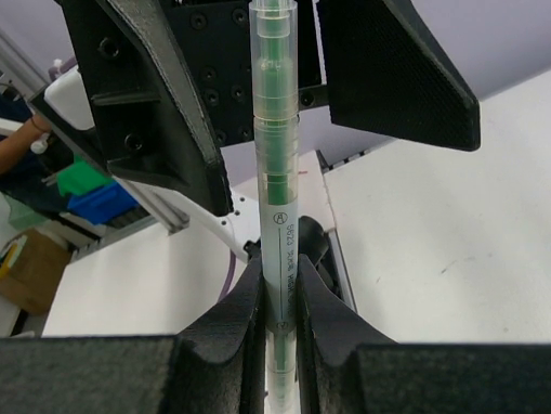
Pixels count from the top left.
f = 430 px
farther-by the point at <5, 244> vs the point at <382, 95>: 221.8 centimeters.
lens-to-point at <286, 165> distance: 9.6 centimeters.
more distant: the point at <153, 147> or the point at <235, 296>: The point at <153, 147>.
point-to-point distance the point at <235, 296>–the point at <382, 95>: 8.3 centimeters.
